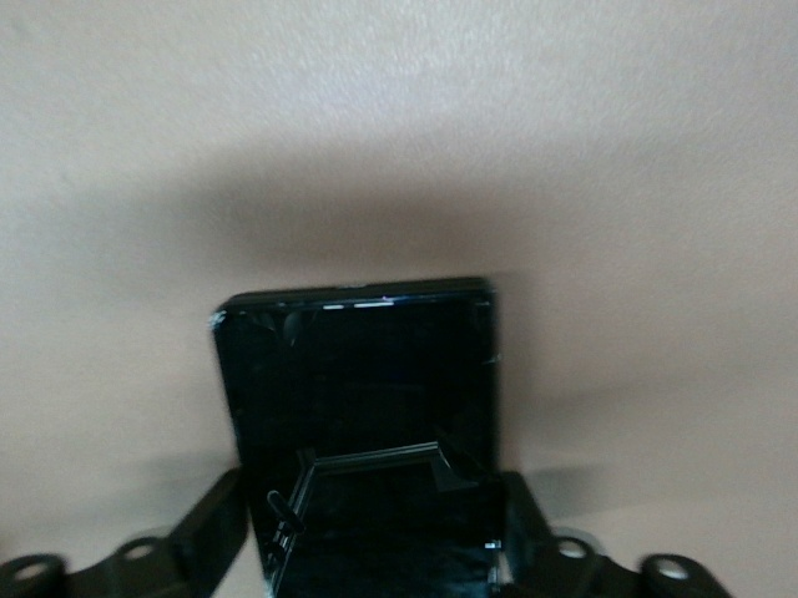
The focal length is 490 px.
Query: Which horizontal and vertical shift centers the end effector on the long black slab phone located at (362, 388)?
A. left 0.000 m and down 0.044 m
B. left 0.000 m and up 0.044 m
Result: B
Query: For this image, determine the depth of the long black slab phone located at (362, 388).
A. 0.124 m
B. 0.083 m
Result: A
